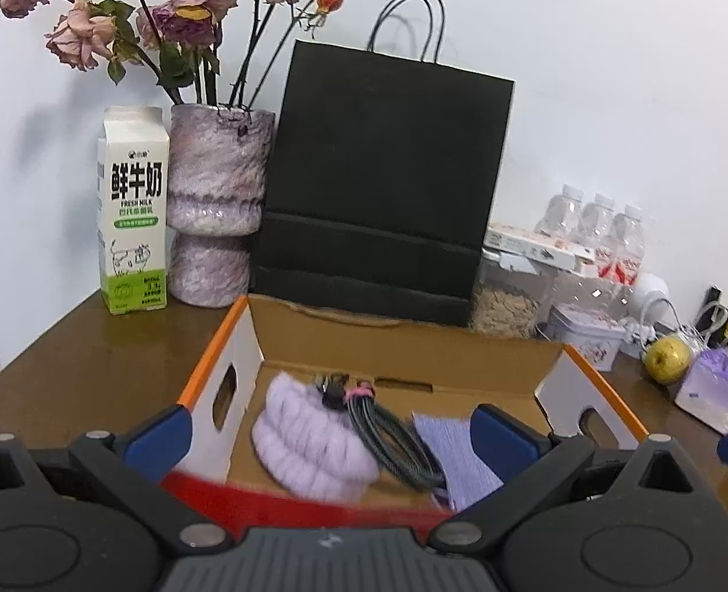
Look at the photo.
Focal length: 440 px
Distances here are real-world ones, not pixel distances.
The distance of the point at x=563, y=93 from the point at x=534, y=443 is about 59.2 cm.
The estimated depth of the point at x=633, y=455 from the camera is 7.9 cm.
Of the point at x=568, y=543 and the point at x=563, y=93, the more distant from the viewpoint is the point at x=563, y=93.
From the lens, the point at x=26, y=343 is about 63.1 cm away.
The camera depth at the point at x=538, y=2 is 48.3 cm.
The depth of the point at x=534, y=443 is 10.4 cm.
The camera sees the point at x=42, y=158 at a depth of 52.0 cm.
The segment joining the point at x=26, y=343 and the point at x=538, y=2 has a length of 102.7 cm.
